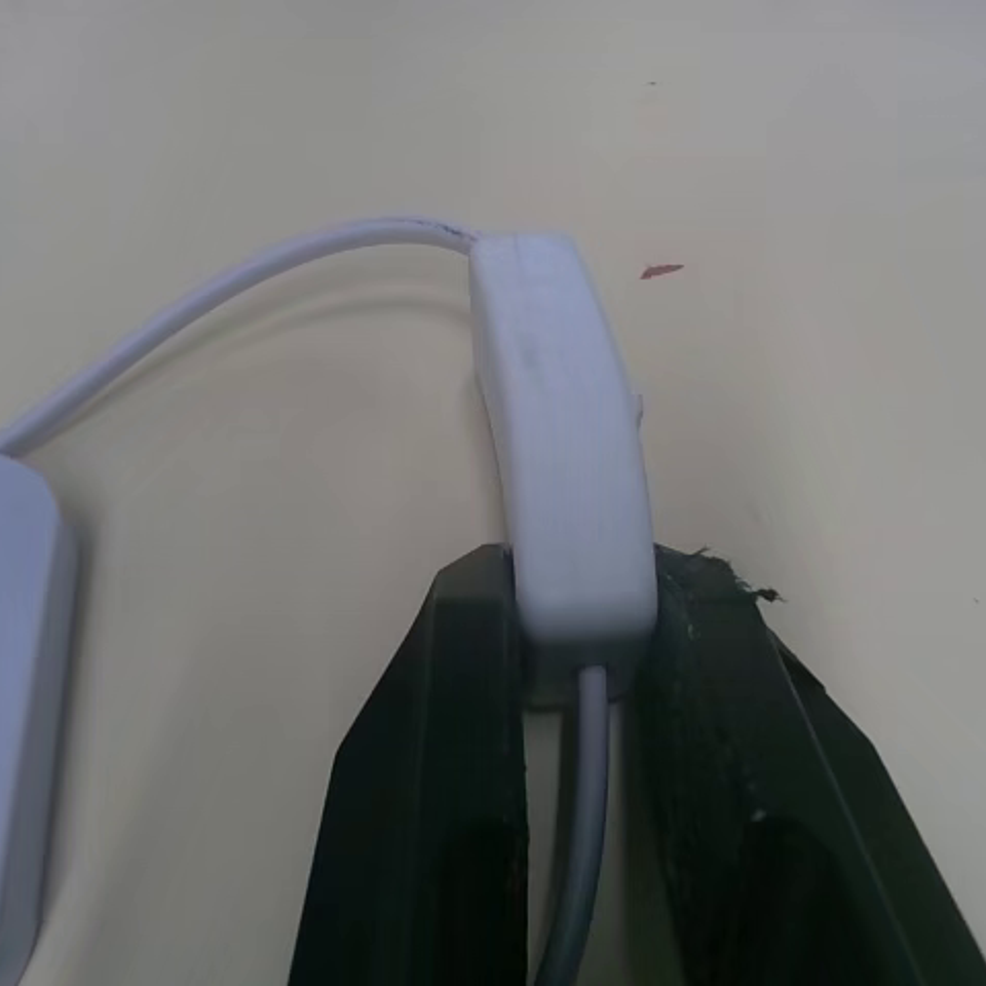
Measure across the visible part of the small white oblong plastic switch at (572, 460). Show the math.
Real span ≈ 1.5 cm
Opposite edges: (502, 472), (639, 449)
Apparent span = sqrt((639 - 502)^2 + (472 - 449)^2) = 139 px
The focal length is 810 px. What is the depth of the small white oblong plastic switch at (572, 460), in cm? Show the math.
Distance from the camera = focal length * real span / apparent span = 810 * 1.5 / 139 = 8.7 cm
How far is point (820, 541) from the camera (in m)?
0.107
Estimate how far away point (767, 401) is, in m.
0.120
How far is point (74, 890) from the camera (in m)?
0.095
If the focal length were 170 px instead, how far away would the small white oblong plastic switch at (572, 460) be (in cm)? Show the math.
Distance from the camera = focal length * real span / apparent span = 170 * 1.5 / 139 = 1.8 cm
